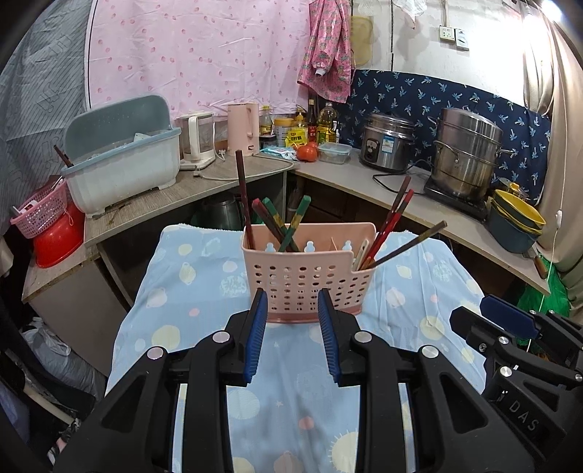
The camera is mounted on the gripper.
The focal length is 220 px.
So how far away from us is the spot at (105, 278) in this picture?
~511 mm.

distance the spot at (291, 165) and the spot at (128, 203)
~602 mm.

The spot at (247, 362) and the spot at (356, 267): which is further from the camera?
The spot at (356, 267).

What's the range from the camera to the spot at (128, 203)?
~546 mm.

How far into the scene is the spot at (456, 349), counting from the camera?
~269 mm.

